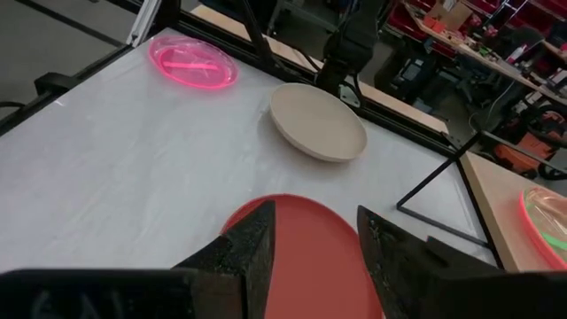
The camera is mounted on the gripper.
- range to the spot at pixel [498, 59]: 2.60 m
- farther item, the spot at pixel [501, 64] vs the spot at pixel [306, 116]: the spot at pixel [501, 64]
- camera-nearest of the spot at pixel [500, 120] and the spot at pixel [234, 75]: the spot at pixel [234, 75]
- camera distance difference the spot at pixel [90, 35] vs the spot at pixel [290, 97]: 1.12 m
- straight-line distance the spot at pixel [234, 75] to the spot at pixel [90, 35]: 1.62 m
